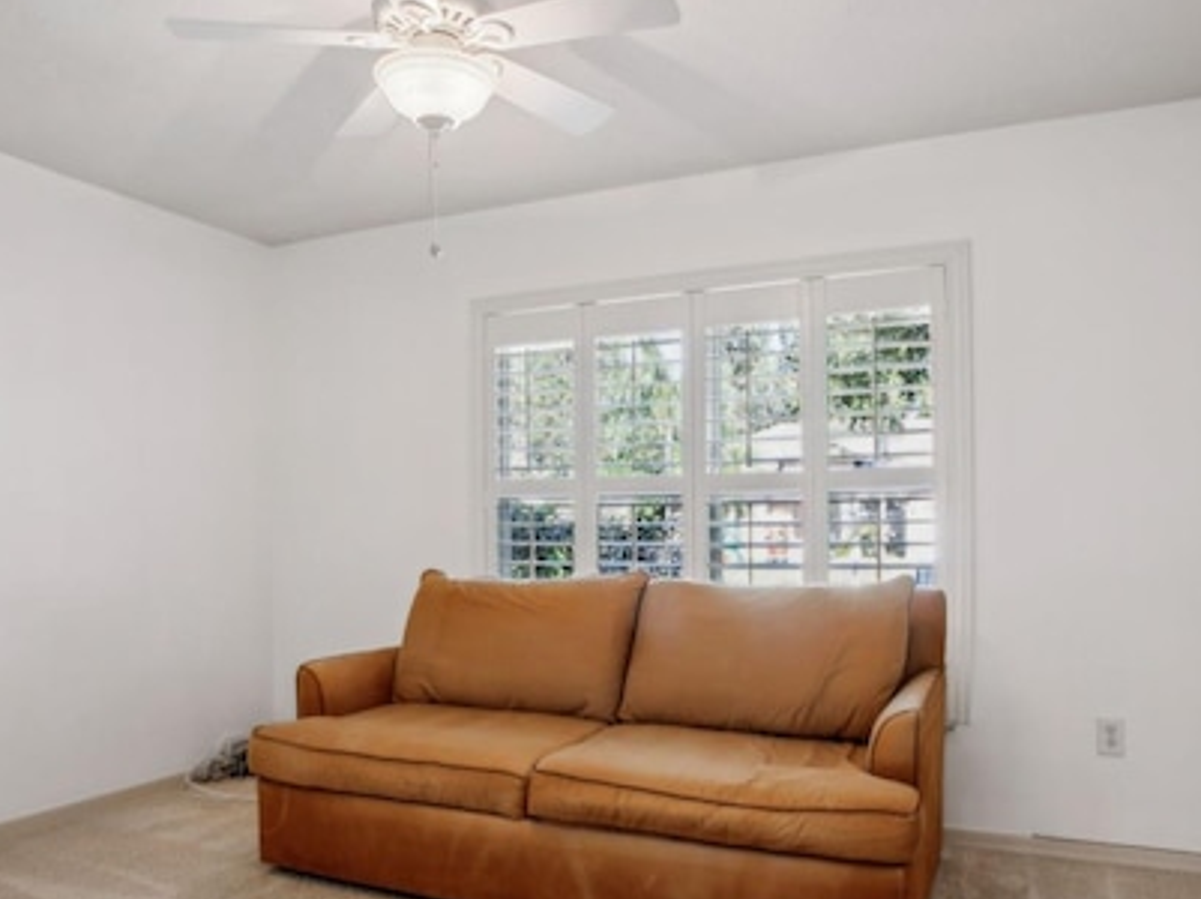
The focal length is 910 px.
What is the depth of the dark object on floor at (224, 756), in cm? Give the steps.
Edges: (188, 774), (249, 764)
True size: about 26.9 cm
Apparent size = sqrt((249 - 188)^2 + (774 - 764)^2) = 62 px
Distance = focal length * true size / apparent size = 910 * 26.9 / 62 = 394.8 cm
